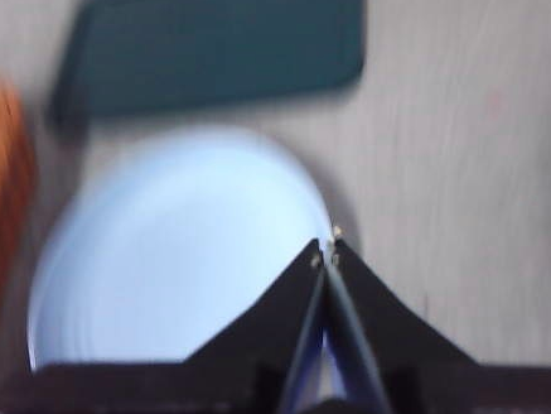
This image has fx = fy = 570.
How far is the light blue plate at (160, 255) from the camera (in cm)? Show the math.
Actual size ≈ 19.9 cm
Opposite edges: (30, 359), (288, 152)
Apparent size = √((288 - 30)² + (359 - 152)²) = 331 px
Distance from the camera = focal length × actual size / apparent size = 570 × 19.9 / 331 = 34.3 cm
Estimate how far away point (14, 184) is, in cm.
39.7
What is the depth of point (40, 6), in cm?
53.3
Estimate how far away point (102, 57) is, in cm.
46.6
